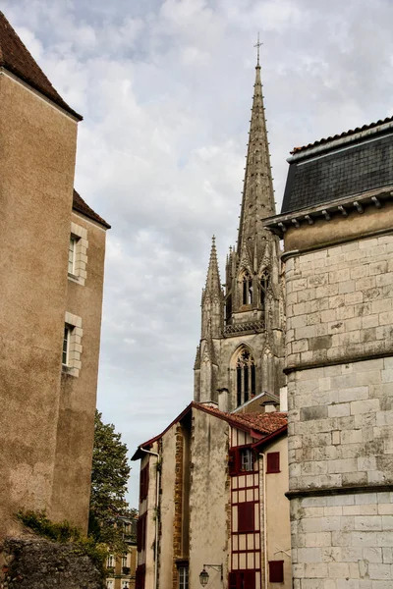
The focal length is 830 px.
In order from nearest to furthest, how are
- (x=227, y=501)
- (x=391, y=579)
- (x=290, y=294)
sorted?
(x=391, y=579) < (x=290, y=294) < (x=227, y=501)

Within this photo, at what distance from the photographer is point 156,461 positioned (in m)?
29.2

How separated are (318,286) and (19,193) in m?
6.21

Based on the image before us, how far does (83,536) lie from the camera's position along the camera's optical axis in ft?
54.6

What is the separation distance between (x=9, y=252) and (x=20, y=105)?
3211 mm

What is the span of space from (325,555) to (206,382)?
53.7m

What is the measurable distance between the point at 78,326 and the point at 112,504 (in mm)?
16333

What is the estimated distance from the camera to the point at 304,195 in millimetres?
16453

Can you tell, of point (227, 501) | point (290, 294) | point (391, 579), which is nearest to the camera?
point (391, 579)

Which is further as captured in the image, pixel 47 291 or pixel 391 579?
pixel 47 291

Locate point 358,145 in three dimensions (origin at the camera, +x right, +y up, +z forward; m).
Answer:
(3.12, 2.88, 16.08)

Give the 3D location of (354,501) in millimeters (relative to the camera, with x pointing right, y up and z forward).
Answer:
(2655, -3482, 14000)

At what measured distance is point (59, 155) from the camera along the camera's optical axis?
59.0 feet

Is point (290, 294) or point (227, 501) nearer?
point (290, 294)

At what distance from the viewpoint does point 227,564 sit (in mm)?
25312

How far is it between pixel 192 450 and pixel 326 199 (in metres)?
14.2

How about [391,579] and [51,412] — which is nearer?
[391,579]

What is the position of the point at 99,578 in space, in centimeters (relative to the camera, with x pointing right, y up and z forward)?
(-181, -532, 1555)

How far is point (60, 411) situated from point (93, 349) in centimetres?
197

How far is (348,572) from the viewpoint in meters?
13.8

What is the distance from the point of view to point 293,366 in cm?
1537

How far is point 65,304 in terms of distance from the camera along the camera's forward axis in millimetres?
17547

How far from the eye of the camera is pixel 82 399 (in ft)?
59.9
